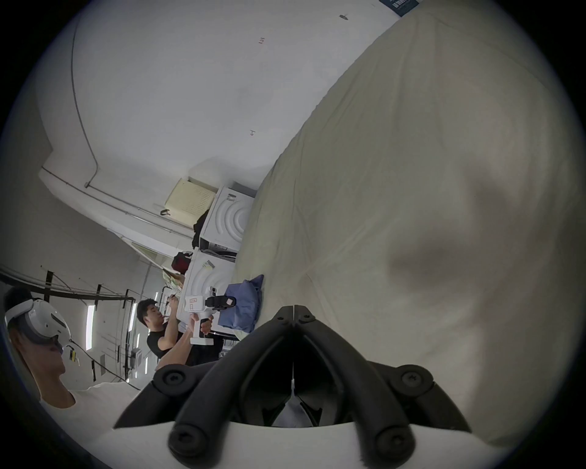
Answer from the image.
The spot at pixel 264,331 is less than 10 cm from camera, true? yes
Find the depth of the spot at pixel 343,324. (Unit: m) around 0.202 m
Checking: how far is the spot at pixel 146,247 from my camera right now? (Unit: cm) around 215.6 cm
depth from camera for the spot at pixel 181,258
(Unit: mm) around 1146 mm
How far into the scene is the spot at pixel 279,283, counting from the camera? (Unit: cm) around 41.9 cm
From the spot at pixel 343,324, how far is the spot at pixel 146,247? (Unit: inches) around 122.9 in
